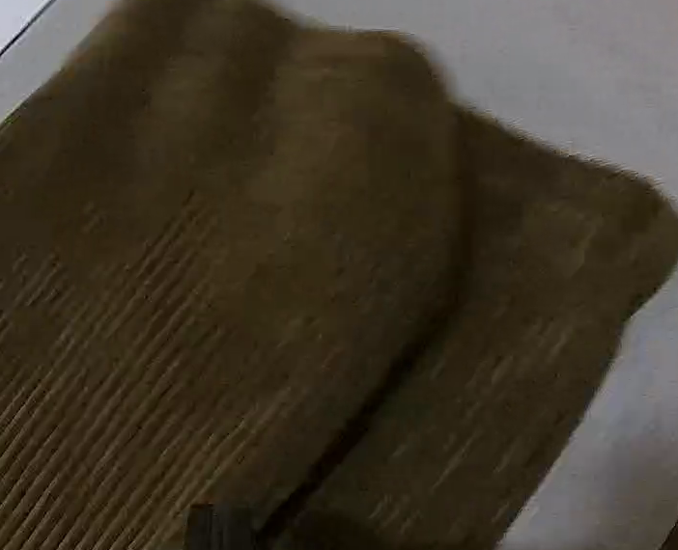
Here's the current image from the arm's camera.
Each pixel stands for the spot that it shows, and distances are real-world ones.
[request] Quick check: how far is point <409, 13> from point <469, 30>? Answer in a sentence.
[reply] Measured in 3D, the distance from point <409, 13> to point <469, 30> is 2.8 centimeters.
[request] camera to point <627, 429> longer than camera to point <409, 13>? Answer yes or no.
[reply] No
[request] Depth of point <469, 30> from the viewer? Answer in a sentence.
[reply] The estimated depth of point <469, 30> from the camera is 27.3 centimeters.
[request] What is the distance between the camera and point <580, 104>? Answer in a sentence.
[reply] From the lens, point <580, 104> is about 24.5 centimeters away.
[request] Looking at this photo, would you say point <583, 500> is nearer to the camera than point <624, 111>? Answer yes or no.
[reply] Yes
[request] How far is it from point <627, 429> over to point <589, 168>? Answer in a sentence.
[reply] Going straight from point <627, 429> to point <589, 168> covers 8.7 centimeters.
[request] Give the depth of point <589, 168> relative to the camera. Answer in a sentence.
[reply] In camera coordinates, point <589, 168> has a depth of 22.8 centimeters.
